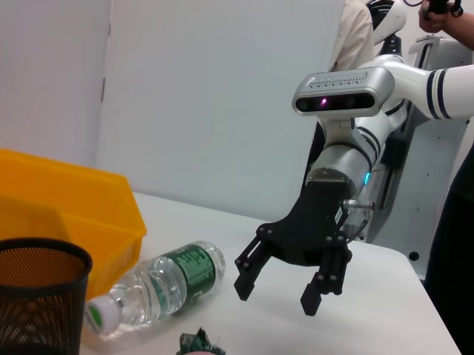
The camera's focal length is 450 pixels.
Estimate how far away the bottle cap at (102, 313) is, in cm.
38.9
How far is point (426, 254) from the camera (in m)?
2.011
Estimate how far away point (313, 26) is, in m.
0.766
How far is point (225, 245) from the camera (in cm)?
68.2
